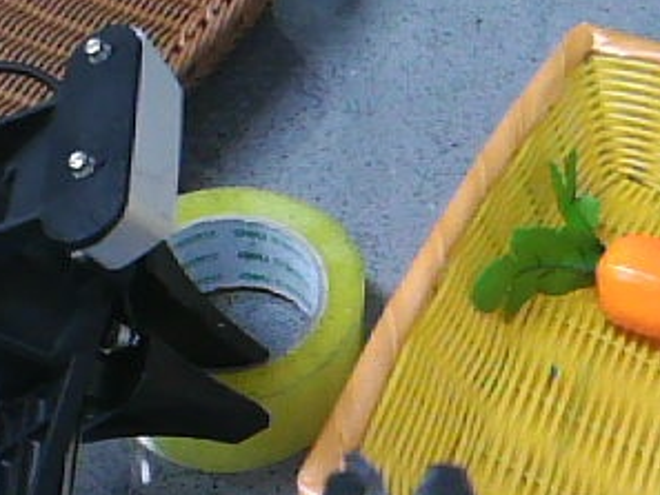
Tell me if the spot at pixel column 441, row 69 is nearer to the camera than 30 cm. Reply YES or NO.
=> NO
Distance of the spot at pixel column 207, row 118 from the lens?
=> 57.6 cm
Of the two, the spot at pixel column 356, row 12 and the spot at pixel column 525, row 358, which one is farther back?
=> the spot at pixel column 356, row 12
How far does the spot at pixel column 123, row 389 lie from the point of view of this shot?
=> 34.5 cm
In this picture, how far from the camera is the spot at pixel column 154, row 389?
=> 34.7 cm
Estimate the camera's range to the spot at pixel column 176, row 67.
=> 50.3 cm
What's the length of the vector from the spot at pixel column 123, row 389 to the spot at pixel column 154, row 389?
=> 1.0 cm
